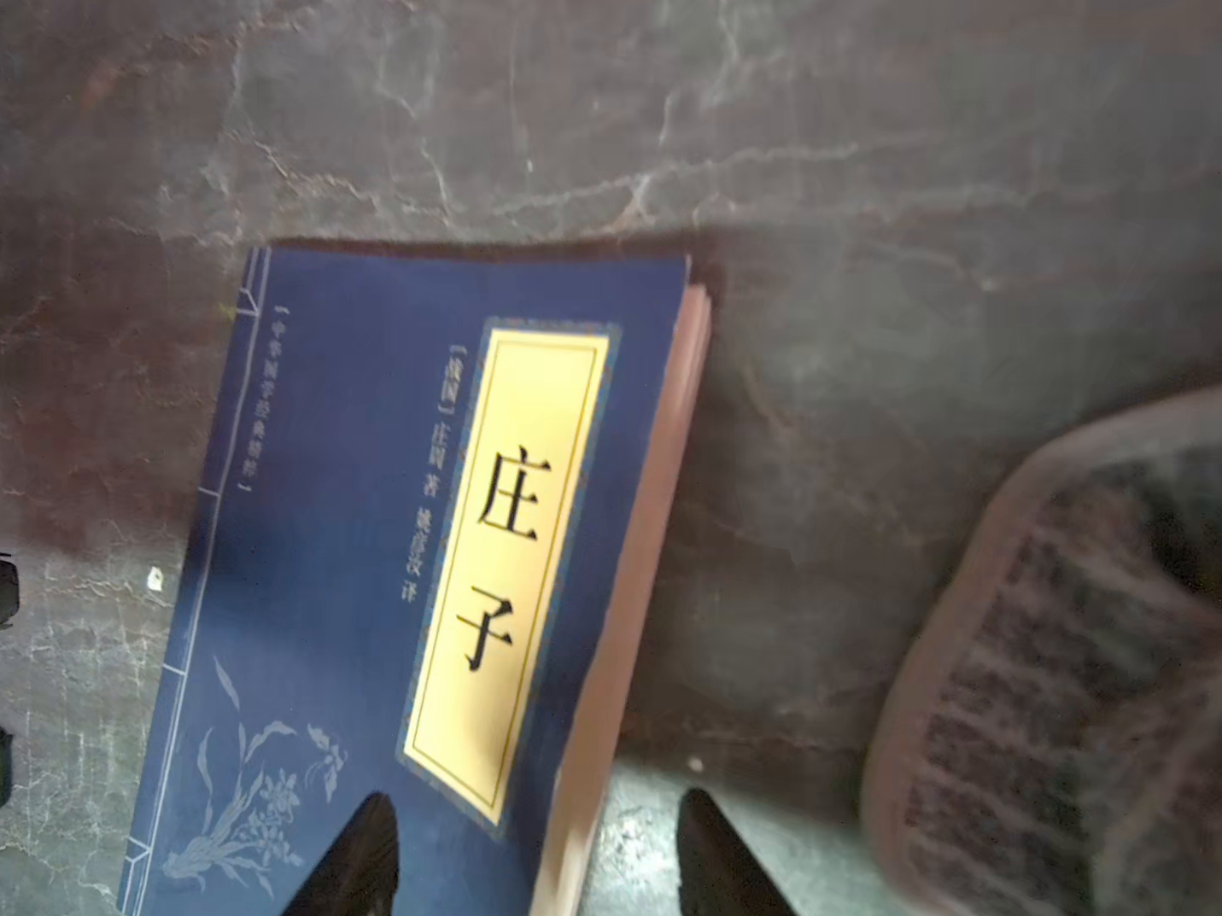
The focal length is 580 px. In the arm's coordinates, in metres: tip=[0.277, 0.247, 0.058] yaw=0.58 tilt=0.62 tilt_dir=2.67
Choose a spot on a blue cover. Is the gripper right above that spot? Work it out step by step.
Blue cover: pixel (296, 634)
Where the gripper would land: (563, 798)
Gap right in the picture ≈ -0.080 m
Gap up in the picture ≈ 0.022 m
Picture right, in the arm's axes = (cos(yaw), sin(yaw)) = (cos(0.58), sin(0.58)) = (0.836, 0.548)
Picture up, in the arm's axes = (-sin(yaw), cos(yaw)) = (-0.548, 0.836)
Move = gap right × picture right + gap up × picture up = -0.080 × (0.836, 0.548) + 0.022 × (-0.548, 0.836) = (-0.079, -0.025) m
New position = tip + move = (0.277, 0.247) + (-0.079, -0.025) = (0.198, 0.222) m
Length of the move = √((-0.079)² + (-0.025)²) = 0.083 m
Lined up (within 0.02 m)? 0.083 ≥ 0.02, so no
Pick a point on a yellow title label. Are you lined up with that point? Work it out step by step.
Yellow title label: pixel (540, 371)
Where the gripper would land: (563, 798)
Gap right in the picture ≈ -0.006 m
Gap up in the picture ≈ 0.080 m
Picture right, in the arm's axes = (cos(yaw), sin(yaw)) = (cos(0.58), sin(0.58)) = (0.836, 0.548)
Picture up, in the arm's axes = (-sin(yaw), cos(yaw)) = (-0.548, 0.836)
Move = gap right × picture right + gap up × picture up = -0.006 × (0.836, 0.548) + 0.080 × (-0.548, 0.836) = (-0.049, 0.064) m
New position = tip + move = (0.277, 0.247) + (-0.049, 0.064) = (0.228, 0.311) m
Length of the move = √((-0.049)² + 0.064²) = 0.081 m
Lined up (within 0.02 m)? 0.081 ≥ 0.02, so no
